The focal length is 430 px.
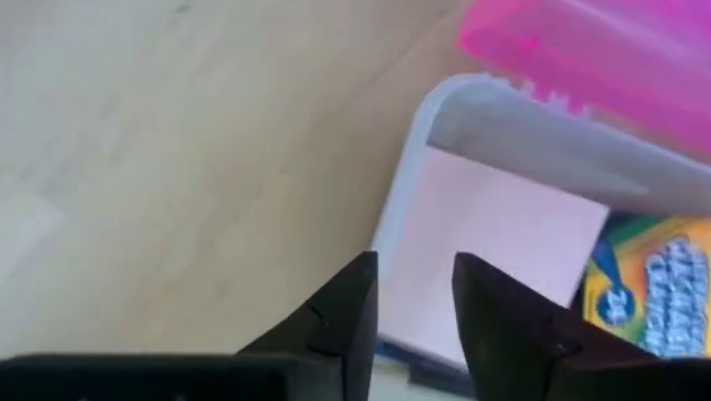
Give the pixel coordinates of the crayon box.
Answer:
(688, 285)

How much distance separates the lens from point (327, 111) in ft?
0.531

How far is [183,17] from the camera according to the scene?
0.492ft

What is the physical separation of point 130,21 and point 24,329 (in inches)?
4.81

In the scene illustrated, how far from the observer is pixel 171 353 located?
6.89 inches

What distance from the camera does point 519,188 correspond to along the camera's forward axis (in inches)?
5.71

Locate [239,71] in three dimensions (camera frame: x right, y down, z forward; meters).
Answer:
(-0.042, -0.046, 0.155)

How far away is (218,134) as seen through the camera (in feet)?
0.523

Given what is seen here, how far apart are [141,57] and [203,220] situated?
61 millimetres

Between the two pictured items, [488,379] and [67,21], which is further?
[67,21]

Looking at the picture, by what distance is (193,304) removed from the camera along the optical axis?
0.172 metres

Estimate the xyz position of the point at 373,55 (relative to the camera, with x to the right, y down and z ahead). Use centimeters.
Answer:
(0.7, -5.4, 15.9)

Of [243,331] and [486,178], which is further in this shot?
[243,331]

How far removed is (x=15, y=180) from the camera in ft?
0.509

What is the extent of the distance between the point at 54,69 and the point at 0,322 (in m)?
0.097

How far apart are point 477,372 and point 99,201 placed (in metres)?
0.145

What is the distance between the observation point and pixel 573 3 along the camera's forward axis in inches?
6.34
